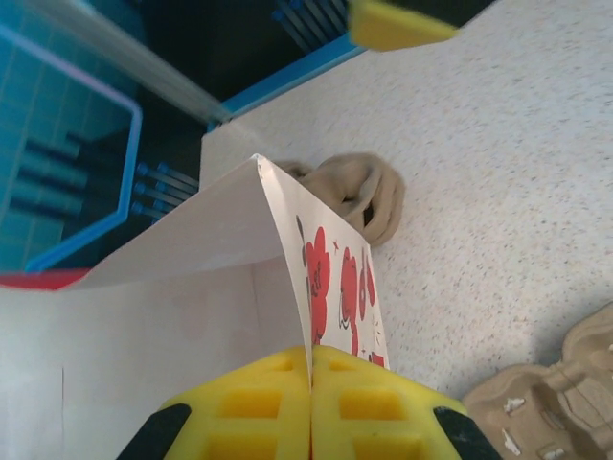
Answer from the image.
[request] Roughly how far is the point at (310, 106) from the point at (428, 127) in the actual scene, in centimeters?
[reply] 21.9 centimetres
[request] When you look at this picture and think about how far things are from the camera, which would you say is nearer, the point at (387, 63) or the point at (603, 152)?
[reply] the point at (603, 152)
[request] Which is nearer to the camera, would you say: the point at (107, 40) or the point at (428, 127)?
[reply] the point at (428, 127)
[request] Tell which is farther away: the point at (428, 224) or the point at (29, 32).
[reply] the point at (29, 32)
[request] Does the point at (310, 106) lie beyond 90 centimetres of the camera?
[reply] no
